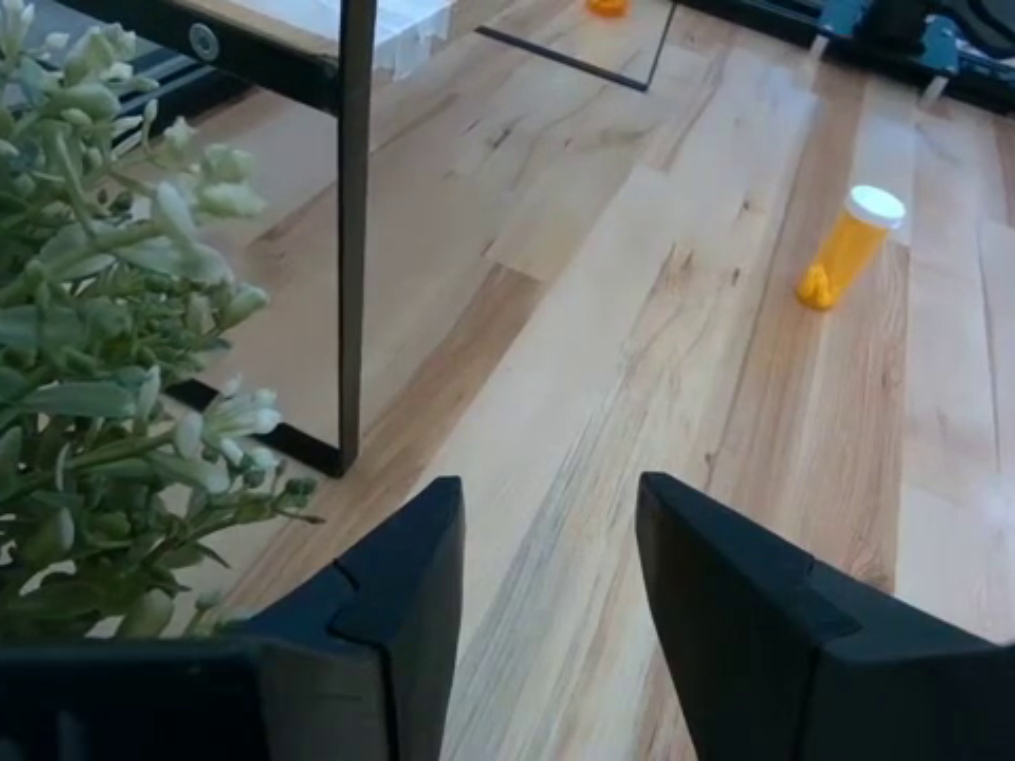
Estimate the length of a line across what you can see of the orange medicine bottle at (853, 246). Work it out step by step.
Real size ~ 6.6 cm
Opposite edges: (819, 310), (884, 191)
Size in the image = sqrt((884 - 819)**2 + (310 - 191)**2) = 136 px
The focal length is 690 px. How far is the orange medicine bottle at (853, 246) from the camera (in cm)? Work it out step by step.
Depth = focal length * real size / size in the image = 690 * 6.6 / 136 = 33.5 cm
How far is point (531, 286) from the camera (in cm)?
33.7
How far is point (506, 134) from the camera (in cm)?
43.1
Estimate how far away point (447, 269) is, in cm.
33.3
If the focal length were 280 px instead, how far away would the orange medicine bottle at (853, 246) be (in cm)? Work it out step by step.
Depth = focal length * real size / size in the image = 280 * 6.6 / 136 = 13.6 cm
